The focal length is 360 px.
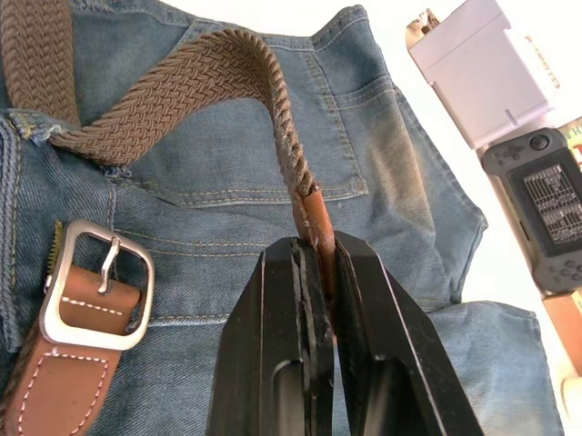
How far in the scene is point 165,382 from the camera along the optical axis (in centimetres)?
15.1

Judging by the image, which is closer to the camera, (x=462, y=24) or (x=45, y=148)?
(x=45, y=148)

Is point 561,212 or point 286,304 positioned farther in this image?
point 561,212

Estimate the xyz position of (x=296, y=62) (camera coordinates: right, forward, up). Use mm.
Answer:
(3, 316, 135)

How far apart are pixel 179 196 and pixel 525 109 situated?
19.49 inches

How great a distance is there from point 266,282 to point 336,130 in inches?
10.45

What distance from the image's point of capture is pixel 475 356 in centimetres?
29.6

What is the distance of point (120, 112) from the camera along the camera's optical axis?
0.462 feet

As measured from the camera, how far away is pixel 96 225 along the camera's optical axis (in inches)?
5.33

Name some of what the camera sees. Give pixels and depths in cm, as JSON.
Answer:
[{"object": "buckle", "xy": [95, 282], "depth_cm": 12.9}, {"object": "belt", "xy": [195, 76], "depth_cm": 14.1}]

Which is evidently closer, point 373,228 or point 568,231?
point 373,228

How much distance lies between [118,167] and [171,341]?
0.083 metres

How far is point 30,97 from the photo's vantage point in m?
0.144

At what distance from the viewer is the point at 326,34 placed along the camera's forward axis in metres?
0.317

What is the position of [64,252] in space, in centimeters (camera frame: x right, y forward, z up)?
(-7.8, 12.0, -1.3)

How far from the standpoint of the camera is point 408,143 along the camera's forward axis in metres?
0.307

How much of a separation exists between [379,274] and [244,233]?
144 millimetres

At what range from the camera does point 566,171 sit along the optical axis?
1.615 ft
